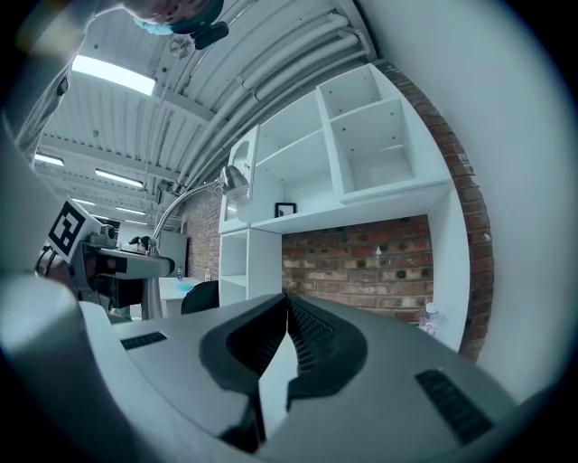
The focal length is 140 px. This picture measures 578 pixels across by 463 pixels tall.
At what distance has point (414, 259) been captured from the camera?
436 mm

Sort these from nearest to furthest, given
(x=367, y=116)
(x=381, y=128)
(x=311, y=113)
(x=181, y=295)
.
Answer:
(x=367, y=116)
(x=381, y=128)
(x=311, y=113)
(x=181, y=295)

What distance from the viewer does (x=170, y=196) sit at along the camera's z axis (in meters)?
2.634

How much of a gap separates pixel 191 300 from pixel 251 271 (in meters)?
0.400

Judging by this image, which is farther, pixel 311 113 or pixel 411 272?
pixel 311 113

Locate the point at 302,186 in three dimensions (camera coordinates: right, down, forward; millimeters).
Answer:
(70, -236, 746)

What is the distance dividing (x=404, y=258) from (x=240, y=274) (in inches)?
33.58

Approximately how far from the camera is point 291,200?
2.566 feet

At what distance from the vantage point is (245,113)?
108.9 centimetres

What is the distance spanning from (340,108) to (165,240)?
281.9 cm

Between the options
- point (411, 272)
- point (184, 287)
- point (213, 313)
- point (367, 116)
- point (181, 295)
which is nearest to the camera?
point (213, 313)

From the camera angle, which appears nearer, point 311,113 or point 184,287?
point 311,113

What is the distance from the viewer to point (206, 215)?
180.5cm

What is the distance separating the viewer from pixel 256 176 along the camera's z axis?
2.142 feet

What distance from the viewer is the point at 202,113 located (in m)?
1.226

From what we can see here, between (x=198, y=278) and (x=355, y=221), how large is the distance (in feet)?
7.038

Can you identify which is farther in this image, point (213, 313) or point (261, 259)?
point (261, 259)

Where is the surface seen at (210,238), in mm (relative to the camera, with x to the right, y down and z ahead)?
(-1007, 121, 1584)

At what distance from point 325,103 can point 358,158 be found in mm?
284

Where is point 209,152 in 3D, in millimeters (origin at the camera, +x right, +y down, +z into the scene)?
(-1099, -1041, 1566)

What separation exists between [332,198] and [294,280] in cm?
49.7

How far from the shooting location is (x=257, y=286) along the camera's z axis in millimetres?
578

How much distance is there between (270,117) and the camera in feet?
3.983
